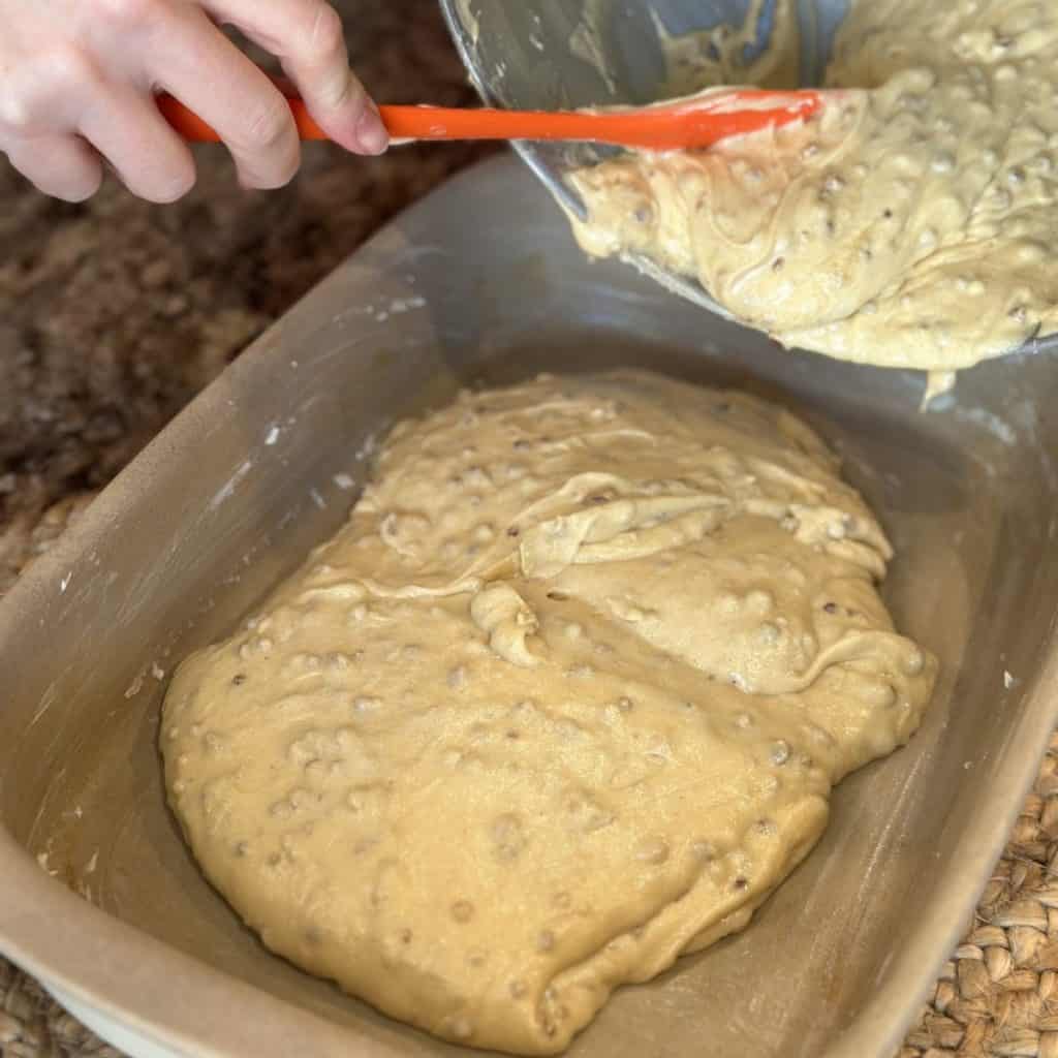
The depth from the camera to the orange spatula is 26.6 inches.
